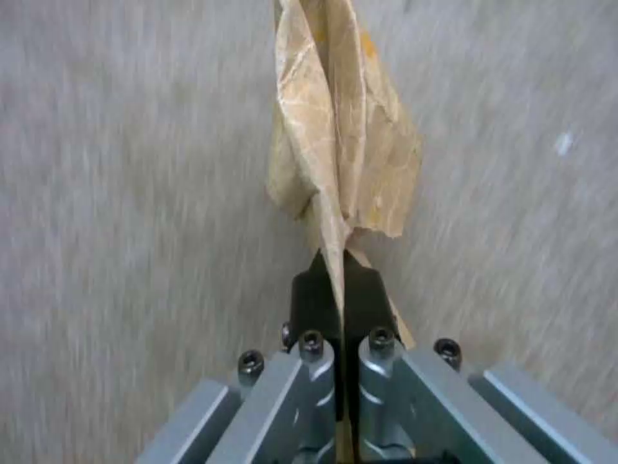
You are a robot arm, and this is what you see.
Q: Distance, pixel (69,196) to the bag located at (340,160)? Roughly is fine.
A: about 158 mm
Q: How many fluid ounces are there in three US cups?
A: 24 fluid ounces
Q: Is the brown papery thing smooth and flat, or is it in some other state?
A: It is crumpled and creased.
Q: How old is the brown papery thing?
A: Can't tell from the photo.
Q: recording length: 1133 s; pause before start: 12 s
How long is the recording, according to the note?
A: The recording is 1133 s long.
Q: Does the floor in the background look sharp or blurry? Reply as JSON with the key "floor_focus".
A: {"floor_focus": "blurry"}
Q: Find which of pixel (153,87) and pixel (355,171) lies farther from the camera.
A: pixel (153,87)
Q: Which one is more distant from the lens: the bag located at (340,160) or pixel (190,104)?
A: pixel (190,104)
